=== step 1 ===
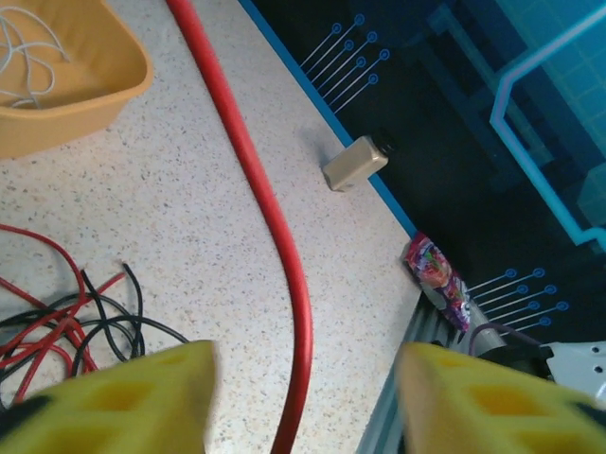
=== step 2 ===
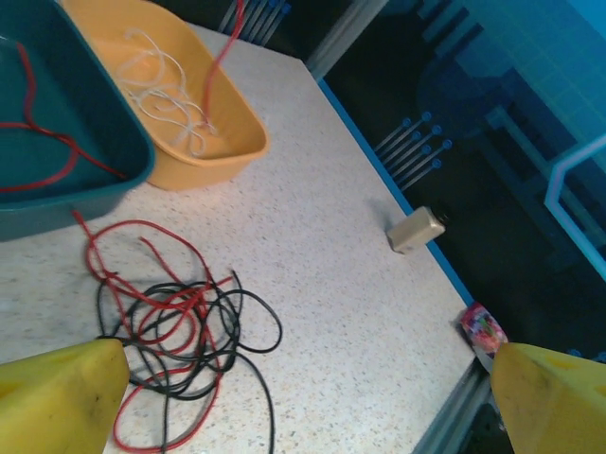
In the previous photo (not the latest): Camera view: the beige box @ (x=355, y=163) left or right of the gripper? right
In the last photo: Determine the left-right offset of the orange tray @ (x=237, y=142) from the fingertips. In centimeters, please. 9.3 cm left
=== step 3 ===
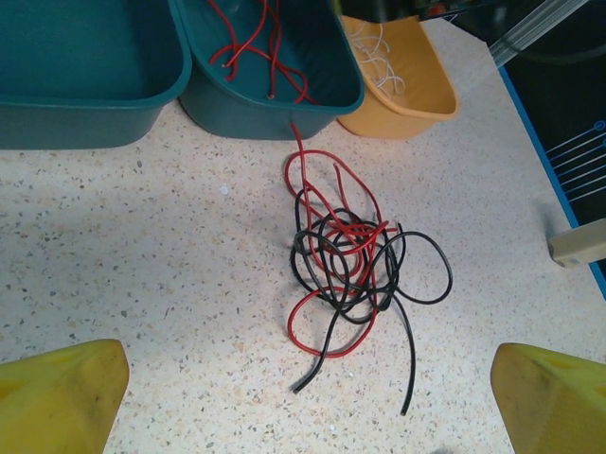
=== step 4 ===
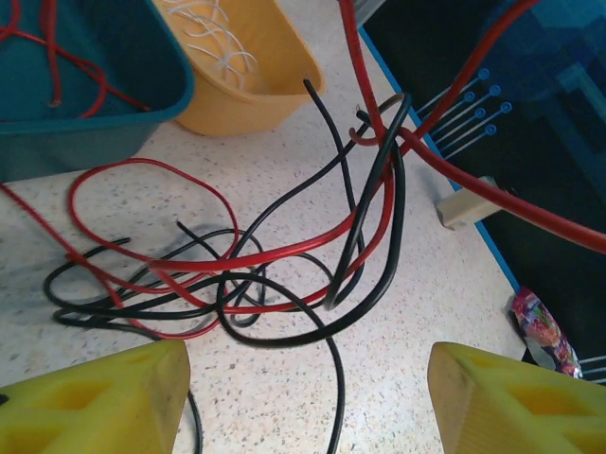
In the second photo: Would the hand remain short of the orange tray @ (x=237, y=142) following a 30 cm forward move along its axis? yes
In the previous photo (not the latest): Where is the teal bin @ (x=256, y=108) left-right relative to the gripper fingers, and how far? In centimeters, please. 3.9 cm left
